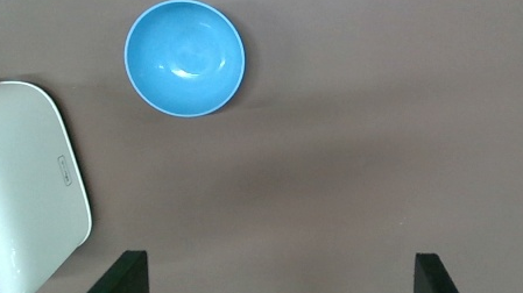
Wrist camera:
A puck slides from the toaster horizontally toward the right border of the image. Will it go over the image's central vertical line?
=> yes
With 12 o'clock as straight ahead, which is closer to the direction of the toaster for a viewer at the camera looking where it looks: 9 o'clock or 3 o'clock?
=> 9 o'clock
